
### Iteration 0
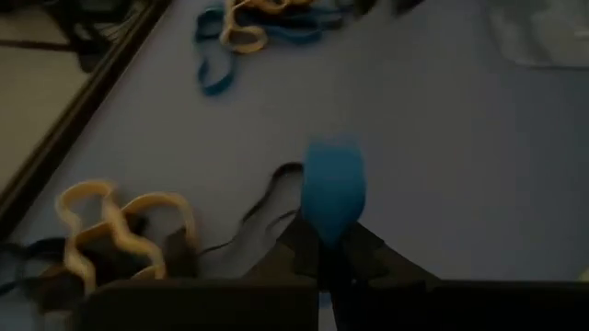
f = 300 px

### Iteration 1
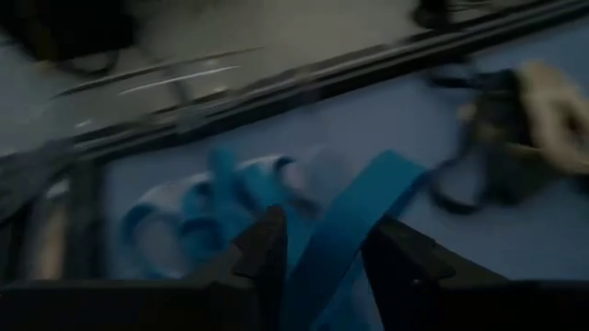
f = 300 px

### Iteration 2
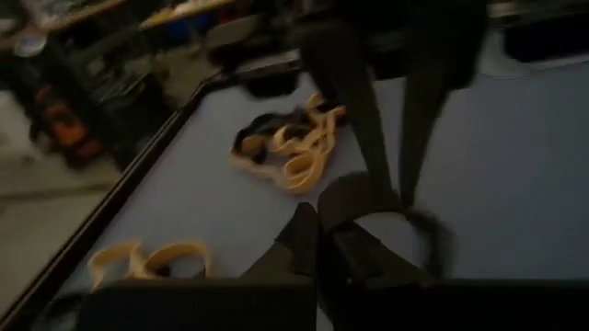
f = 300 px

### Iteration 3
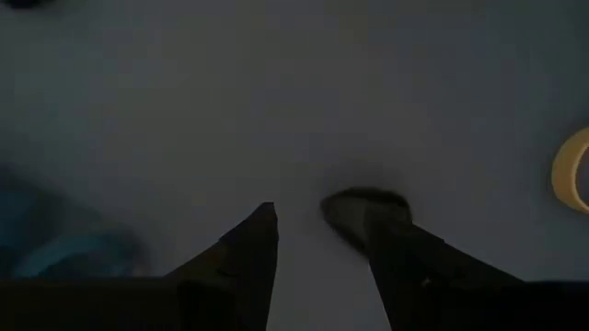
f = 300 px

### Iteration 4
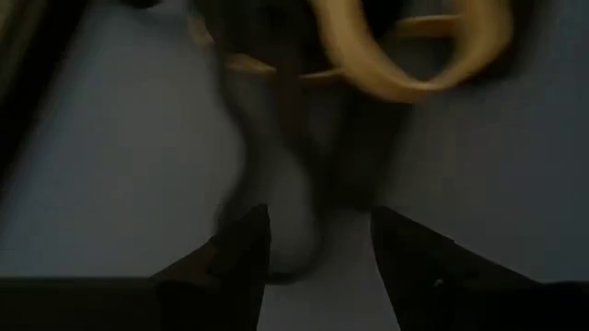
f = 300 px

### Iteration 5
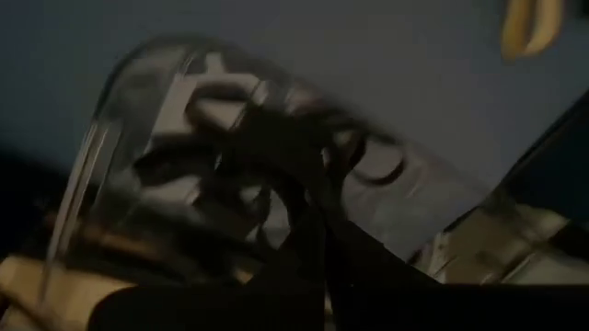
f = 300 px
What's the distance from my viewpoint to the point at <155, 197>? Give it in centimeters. Around 22.7 cm.
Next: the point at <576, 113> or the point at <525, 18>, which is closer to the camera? Looks like the point at <525, 18>.
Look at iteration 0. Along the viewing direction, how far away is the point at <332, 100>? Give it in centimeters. It's about 33.4 cm away.
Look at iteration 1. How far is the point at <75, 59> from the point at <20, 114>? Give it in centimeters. roughly 44.0 cm
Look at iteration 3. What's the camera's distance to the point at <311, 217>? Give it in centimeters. It's 17.2 cm away.
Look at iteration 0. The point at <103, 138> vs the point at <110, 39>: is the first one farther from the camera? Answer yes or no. no
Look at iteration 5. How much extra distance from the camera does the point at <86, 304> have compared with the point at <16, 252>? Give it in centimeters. My estimate is 5.6 cm.
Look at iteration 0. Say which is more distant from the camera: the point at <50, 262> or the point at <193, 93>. The point at <193, 93>, by depth.
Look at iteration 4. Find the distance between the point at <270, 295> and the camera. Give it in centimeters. It's roughly 13.2 cm from the lens.
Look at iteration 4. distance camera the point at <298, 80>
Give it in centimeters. The depth is 12.0 cm.
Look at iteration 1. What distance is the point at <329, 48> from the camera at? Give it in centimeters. Roughly 176.3 cm from the viewpoint.
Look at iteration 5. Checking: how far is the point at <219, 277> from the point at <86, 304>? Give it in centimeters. Somewhere around 13.2 cm.
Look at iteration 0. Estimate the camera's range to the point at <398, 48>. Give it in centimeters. 36.9 cm.
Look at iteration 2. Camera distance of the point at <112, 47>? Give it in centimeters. Roughly 325.2 cm.
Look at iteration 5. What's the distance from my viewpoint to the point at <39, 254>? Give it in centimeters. Estimated at 23.3 cm.
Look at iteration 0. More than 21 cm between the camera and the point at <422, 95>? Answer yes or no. yes
